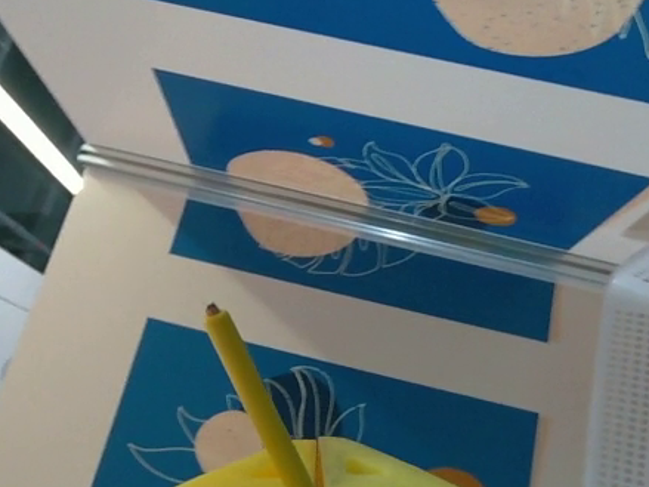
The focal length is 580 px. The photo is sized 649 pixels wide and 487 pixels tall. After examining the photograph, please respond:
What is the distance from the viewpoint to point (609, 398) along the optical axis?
0.734 meters

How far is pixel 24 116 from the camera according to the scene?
248.3 cm

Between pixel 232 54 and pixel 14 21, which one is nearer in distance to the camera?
pixel 232 54

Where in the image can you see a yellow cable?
[262, 415]

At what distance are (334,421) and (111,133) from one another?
1.851 ft

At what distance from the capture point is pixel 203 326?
901 mm

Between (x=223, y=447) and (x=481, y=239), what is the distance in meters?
0.505

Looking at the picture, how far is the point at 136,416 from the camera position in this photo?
852mm

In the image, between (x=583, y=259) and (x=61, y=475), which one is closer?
(x=61, y=475)

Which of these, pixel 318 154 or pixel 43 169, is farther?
pixel 43 169

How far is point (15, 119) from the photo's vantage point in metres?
2.428

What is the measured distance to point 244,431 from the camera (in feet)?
2.786

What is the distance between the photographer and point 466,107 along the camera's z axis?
638 millimetres

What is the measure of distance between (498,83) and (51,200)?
10.405ft

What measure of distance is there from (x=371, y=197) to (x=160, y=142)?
0.340m

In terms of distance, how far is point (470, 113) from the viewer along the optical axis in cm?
64.5

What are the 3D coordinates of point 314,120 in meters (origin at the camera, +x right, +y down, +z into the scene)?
(-0.013, -0.154, 0.738)

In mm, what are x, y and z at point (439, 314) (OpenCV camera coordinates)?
(180, 111, 912)
